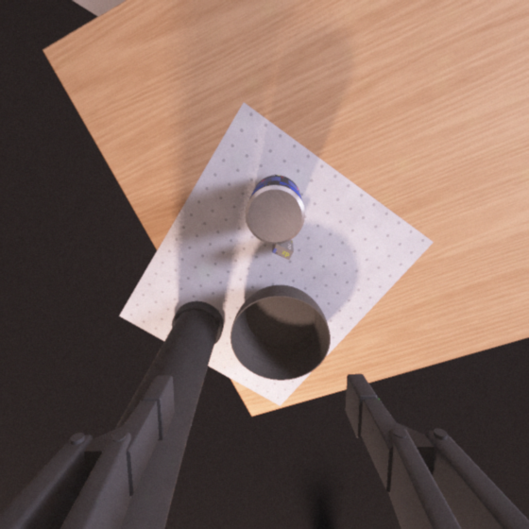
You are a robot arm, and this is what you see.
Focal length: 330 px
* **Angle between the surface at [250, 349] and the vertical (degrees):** 14
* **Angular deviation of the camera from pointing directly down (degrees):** 22
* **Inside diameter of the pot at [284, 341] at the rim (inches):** 6
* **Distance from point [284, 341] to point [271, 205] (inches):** 11
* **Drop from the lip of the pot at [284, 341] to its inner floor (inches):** 3
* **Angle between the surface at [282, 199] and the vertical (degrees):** 90
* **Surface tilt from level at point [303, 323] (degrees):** 0
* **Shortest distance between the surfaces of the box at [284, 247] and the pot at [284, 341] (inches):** 2
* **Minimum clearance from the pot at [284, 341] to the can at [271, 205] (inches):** 4
